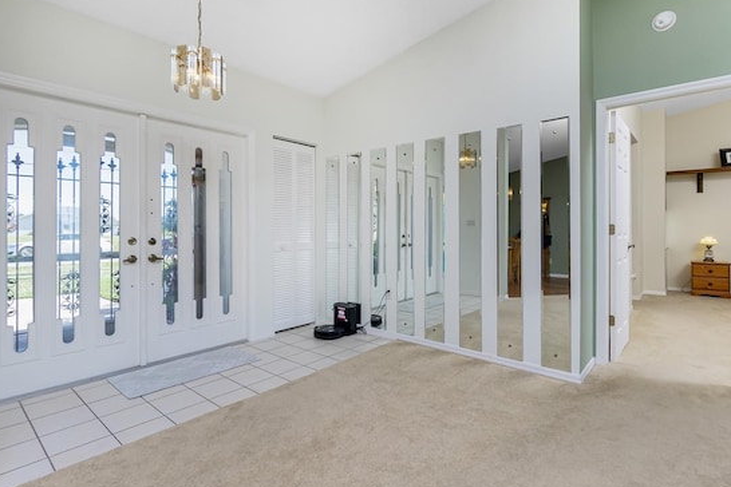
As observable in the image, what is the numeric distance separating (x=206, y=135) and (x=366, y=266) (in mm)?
2104

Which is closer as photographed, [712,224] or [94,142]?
[94,142]

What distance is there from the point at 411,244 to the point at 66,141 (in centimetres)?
304

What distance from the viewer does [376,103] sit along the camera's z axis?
4.08 metres

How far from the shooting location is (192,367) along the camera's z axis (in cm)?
324

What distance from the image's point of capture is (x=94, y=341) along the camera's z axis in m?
3.00

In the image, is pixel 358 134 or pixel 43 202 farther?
pixel 358 134

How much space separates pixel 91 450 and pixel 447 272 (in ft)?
9.32

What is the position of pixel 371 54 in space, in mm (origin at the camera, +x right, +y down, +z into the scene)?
(62, -1938, 3802)

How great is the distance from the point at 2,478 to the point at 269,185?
9.57 ft

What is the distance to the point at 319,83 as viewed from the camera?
4.24 m

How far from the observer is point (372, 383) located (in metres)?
2.92

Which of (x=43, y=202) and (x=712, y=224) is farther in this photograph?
(x=712, y=224)

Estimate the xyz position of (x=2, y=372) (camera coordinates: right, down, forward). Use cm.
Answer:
(-247, 88, 261)

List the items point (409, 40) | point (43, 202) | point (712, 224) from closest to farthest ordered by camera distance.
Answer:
point (43, 202) → point (409, 40) → point (712, 224)

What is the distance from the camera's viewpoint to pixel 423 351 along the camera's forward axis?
11.9 ft

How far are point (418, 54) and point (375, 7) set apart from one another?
30.3 inches

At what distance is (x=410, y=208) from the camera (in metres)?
3.88

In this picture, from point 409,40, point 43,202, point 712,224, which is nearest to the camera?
point 43,202

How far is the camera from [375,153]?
414 centimetres

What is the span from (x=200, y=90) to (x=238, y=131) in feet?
4.84

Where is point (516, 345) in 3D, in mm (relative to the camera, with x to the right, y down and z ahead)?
(1276, 863, 3219)

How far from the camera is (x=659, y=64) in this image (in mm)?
2878
